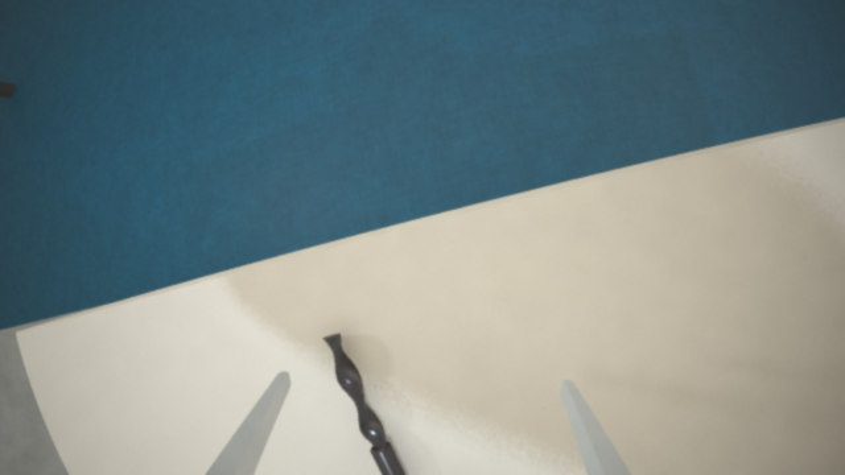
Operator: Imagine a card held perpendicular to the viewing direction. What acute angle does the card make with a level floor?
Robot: 9°.
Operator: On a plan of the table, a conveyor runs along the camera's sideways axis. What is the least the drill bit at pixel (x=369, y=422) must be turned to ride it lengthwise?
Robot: 70°.
